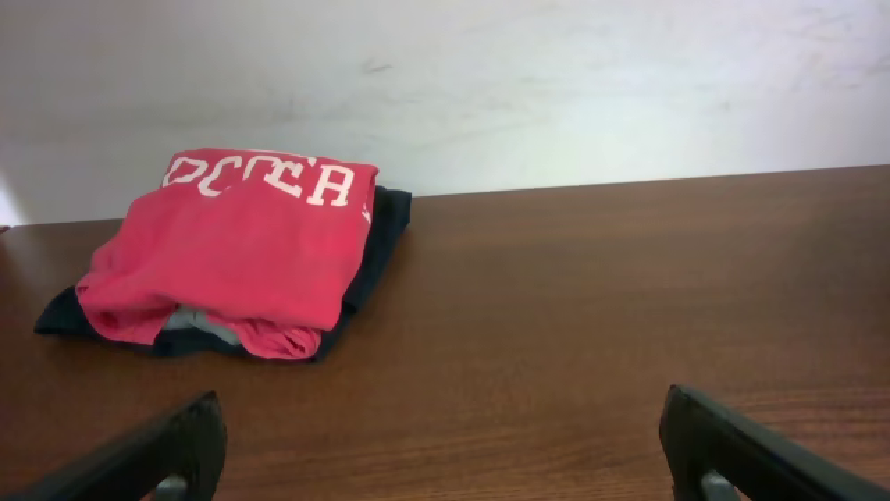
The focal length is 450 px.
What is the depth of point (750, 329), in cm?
36.4
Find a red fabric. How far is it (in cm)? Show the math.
Location: (237, 244)
Edges: (114, 237), (359, 264)
Size in the image = √((359 - 114)² + (264 - 237)²) = 246 px
True size ≈ 20.0 cm
Distance from the camera = focal length × true size / size in the image = 450 × 20.0 / 246 = 36.6 cm
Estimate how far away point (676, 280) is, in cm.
42.8
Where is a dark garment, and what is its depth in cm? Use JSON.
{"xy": [63, 320], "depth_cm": 38.9}
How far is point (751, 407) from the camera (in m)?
0.298
